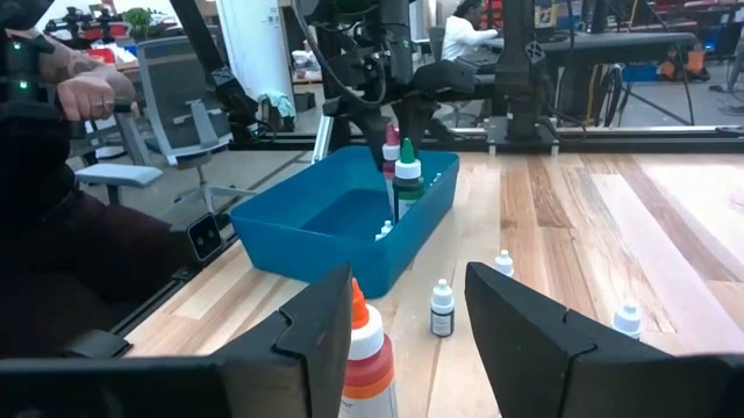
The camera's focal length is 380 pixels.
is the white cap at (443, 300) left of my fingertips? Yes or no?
no
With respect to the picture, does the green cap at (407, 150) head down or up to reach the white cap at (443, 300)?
down
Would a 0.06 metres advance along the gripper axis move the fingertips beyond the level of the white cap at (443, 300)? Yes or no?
no
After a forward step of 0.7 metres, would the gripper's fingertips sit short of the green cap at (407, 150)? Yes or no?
no
